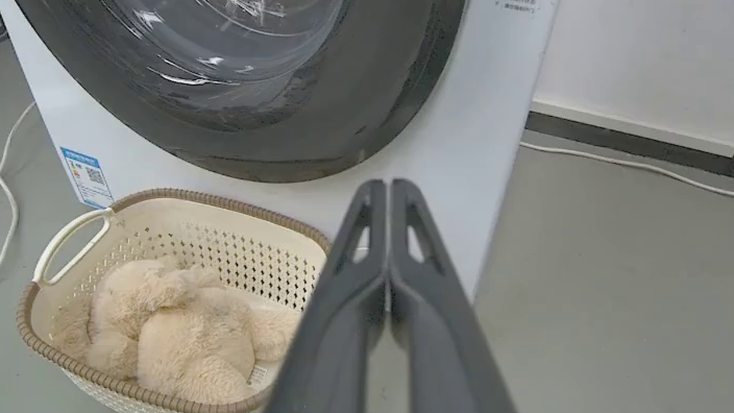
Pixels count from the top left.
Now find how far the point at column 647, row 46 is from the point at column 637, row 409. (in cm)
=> That's roughly 58.5 centimeters.
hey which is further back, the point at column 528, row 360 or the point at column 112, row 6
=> I think the point at column 528, row 360.
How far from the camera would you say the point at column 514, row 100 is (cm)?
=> Approximately 41.0 centimeters.
